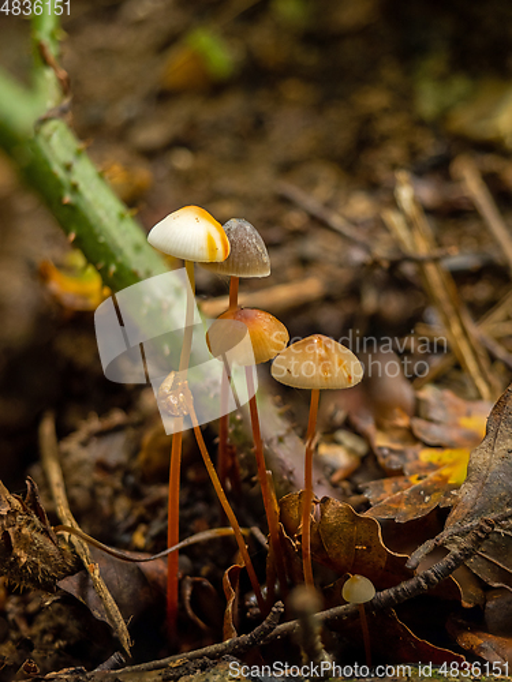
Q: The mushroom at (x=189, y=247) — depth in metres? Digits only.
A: 0.117
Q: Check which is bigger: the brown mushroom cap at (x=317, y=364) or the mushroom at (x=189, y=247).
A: mushroom
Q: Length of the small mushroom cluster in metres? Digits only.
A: 0.077
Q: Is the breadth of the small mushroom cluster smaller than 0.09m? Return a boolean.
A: True
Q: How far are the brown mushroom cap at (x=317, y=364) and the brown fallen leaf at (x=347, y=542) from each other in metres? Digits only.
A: 0.042
